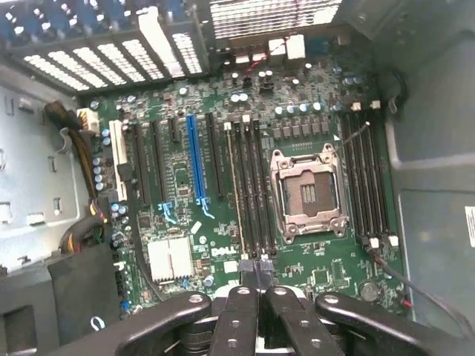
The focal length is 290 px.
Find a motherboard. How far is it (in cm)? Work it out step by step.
Pixel: (260, 161)
Opposite edges: (112, 217), (390, 174)
Size in the image = √((390 − 112)² + (217 − 174)²) = 281 px
Physical size ≈ 30.5 cm
Depth = focal length × physical size ÷ size in the image = 290 × 30.5 ÷ 281 = 31.5 cm
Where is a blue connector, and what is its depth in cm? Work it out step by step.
Pixel: (202, 200)
Opposite edges: (187, 115), (205, 215)
Size in the image = √((205 − 187)² + (215 − 115)²) = 102 px
Physical size ≈ 10.9 cm
Depth = focal length × physical size ÷ size in the image = 290 × 10.9 ÷ 102 = 31.0 cm
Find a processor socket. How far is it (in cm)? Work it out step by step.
Pixel: (307, 182)
Opposite edges: (303, 155), (314, 232)
Size in the image = √((314 − 303)² + (232 − 155)²) = 78 px
Physical size ≈ 8.4 cm
Depth = focal length × physical size ÷ size in the image = 290 × 8.4 ÷ 78 = 31.2 cm
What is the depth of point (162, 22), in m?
0.214
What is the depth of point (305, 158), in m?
0.314
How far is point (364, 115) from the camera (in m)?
0.315
